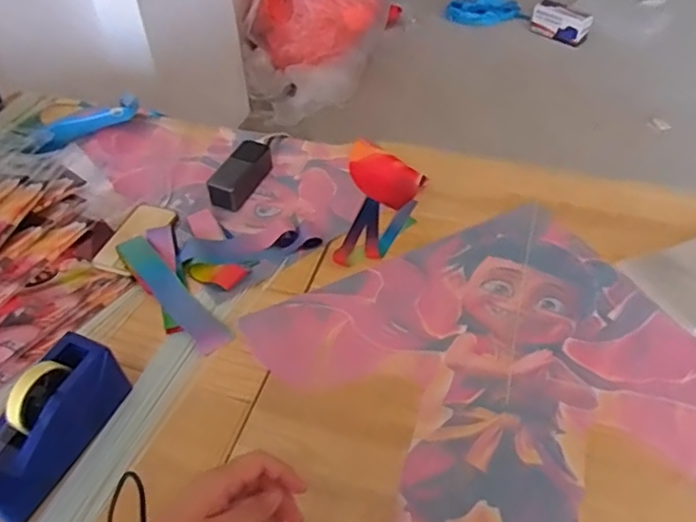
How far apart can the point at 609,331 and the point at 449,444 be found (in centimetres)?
28.5

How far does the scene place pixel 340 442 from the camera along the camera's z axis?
728 millimetres

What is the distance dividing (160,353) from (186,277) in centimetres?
13.2

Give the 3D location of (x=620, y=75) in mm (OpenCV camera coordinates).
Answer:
(920, -626, 2120)

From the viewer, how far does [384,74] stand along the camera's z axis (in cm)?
204.0

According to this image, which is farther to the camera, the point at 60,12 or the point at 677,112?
the point at 677,112

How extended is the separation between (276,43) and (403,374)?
1565 mm

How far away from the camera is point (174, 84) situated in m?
1.642

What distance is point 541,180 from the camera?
1032 mm

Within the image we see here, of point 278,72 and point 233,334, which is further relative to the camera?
point 278,72

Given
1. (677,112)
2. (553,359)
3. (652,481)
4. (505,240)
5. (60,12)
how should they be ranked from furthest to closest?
(677,112)
(60,12)
(505,240)
(553,359)
(652,481)

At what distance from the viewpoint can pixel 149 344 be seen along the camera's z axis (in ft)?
2.685

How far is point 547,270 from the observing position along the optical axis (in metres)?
0.912

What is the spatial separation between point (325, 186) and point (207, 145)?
260 millimetres

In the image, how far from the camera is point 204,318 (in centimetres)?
84.4

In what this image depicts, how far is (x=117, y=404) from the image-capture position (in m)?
0.748

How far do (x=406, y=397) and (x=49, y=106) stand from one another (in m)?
0.909

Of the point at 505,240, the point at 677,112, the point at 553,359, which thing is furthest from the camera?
the point at 677,112

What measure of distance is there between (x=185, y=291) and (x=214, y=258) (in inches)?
2.82

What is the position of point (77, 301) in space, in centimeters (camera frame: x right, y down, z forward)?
(-38.4, 5.8, 85.5)

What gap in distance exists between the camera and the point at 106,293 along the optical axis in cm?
87.6

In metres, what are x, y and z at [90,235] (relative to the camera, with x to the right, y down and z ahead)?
(-0.400, -0.040, 0.940)

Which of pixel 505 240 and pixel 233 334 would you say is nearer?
pixel 233 334
